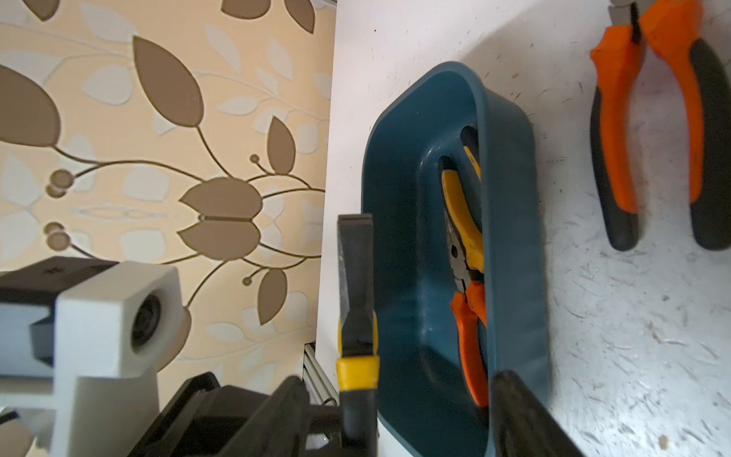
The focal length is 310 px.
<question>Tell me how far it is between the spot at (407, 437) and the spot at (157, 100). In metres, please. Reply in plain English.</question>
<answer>As the crow flies, the spot at (407, 437) to the spot at (157, 100) is 0.625 metres.</answer>
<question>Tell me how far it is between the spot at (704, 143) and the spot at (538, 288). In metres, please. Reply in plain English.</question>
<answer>As the crow flies, the spot at (704, 143) to the spot at (538, 288) is 0.101 metres.</answer>
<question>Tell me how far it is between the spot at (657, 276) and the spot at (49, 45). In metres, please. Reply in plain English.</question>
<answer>As the crow flies, the spot at (657, 276) to the spot at (49, 45) is 0.768 metres.</answer>
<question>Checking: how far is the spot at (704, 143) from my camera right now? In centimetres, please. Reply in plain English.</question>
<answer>The camera is separated from the spot at (704, 143) by 11.1 centimetres.</answer>
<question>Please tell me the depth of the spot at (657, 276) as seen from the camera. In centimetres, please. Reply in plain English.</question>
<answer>Relative to the camera, the spot at (657, 276) sits at a depth of 13.6 centimetres.</answer>
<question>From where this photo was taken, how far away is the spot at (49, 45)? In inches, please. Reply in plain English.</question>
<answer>In camera coordinates, the spot at (49, 45) has a depth of 19.8 inches.</answer>
